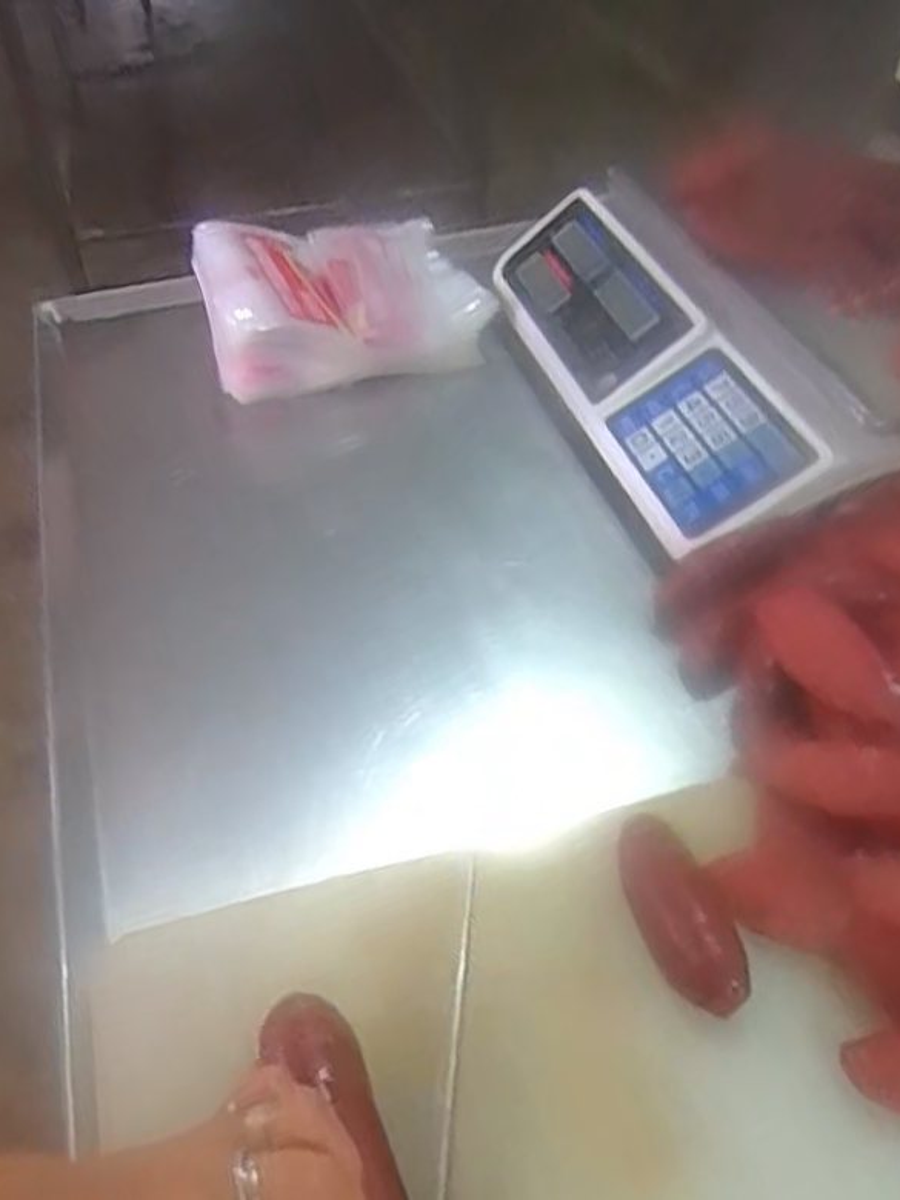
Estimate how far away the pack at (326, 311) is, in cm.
73.4
